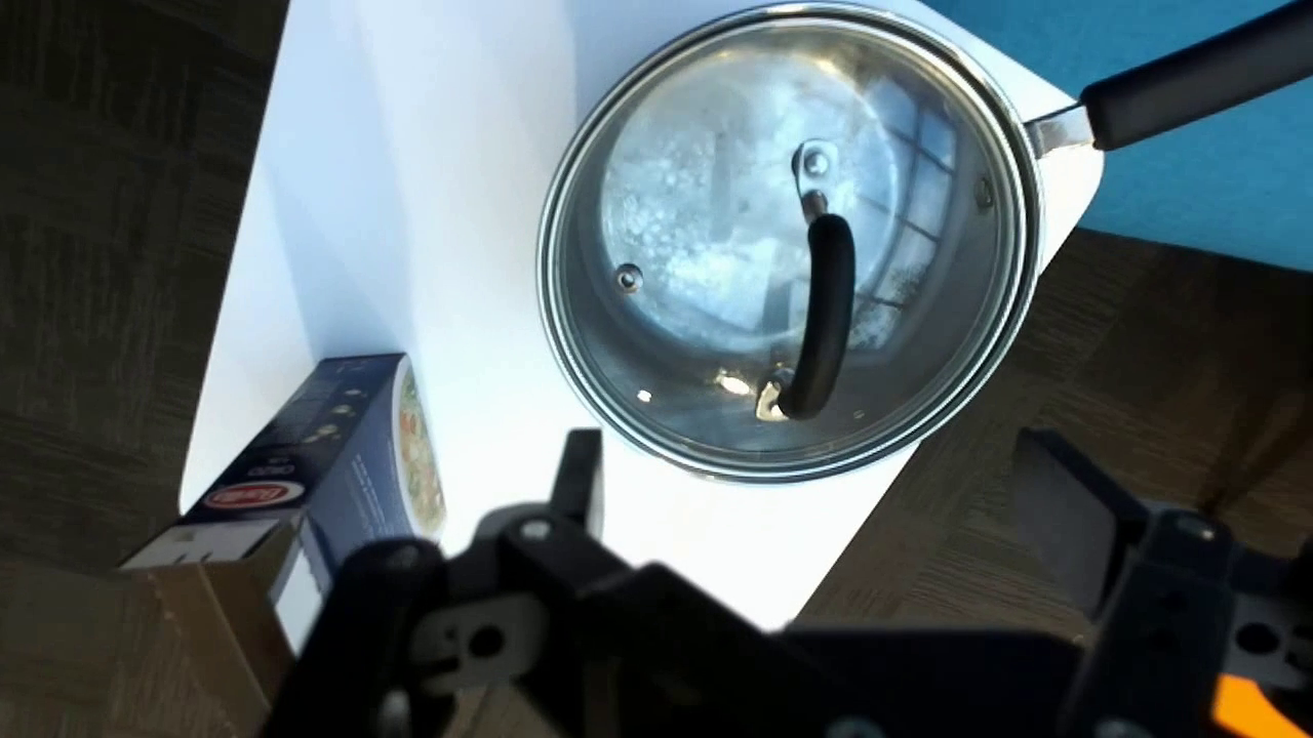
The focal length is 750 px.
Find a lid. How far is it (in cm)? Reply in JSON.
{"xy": [804, 116], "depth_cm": 31.8}
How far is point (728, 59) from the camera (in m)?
0.30
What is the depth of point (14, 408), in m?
1.05
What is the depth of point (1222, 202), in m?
0.56
